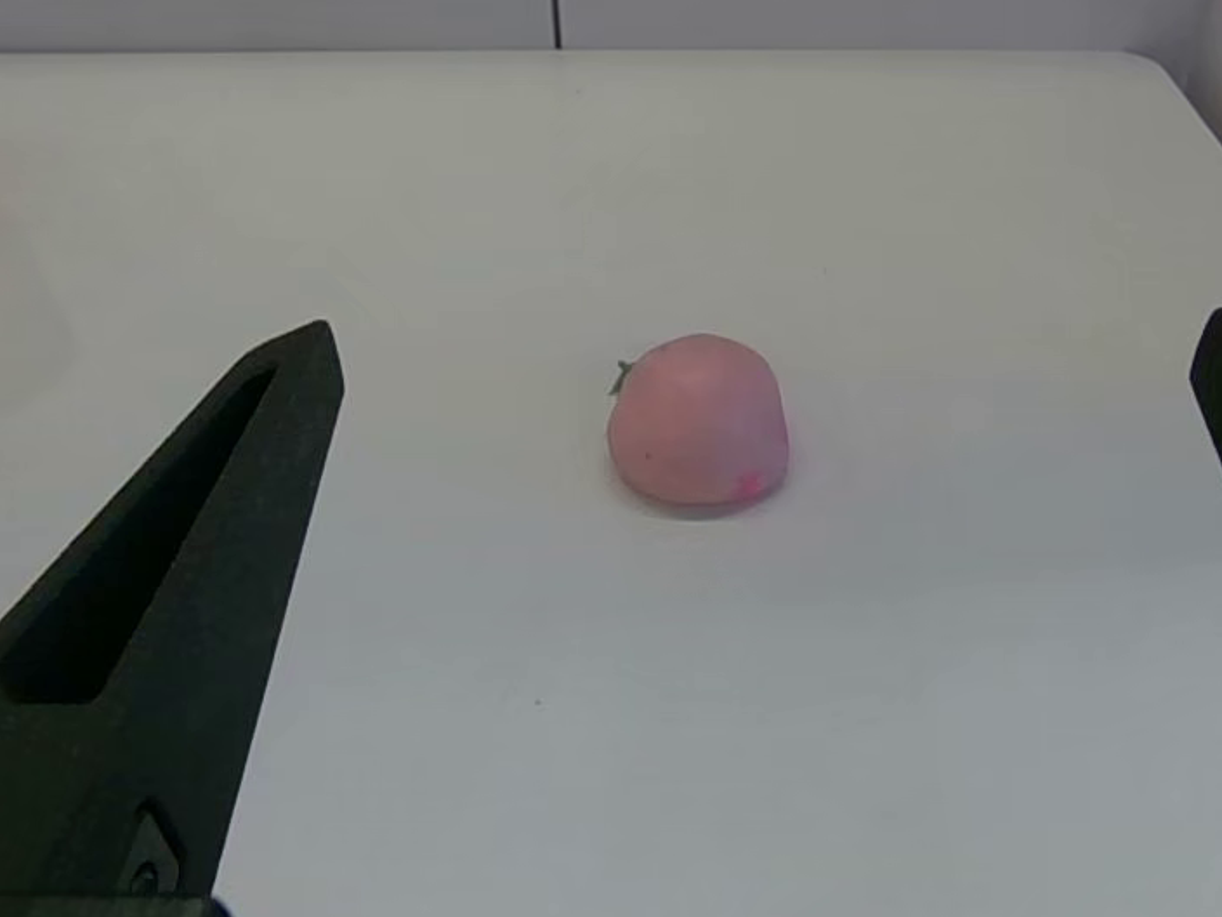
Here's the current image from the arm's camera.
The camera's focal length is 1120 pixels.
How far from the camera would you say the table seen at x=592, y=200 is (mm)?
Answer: 530 millimeters or so.
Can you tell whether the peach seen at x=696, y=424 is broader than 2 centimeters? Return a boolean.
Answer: true
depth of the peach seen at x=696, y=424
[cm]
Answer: It's about 34.0 centimeters away.
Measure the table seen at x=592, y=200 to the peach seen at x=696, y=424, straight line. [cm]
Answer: Somewhere around 21.9 centimeters.
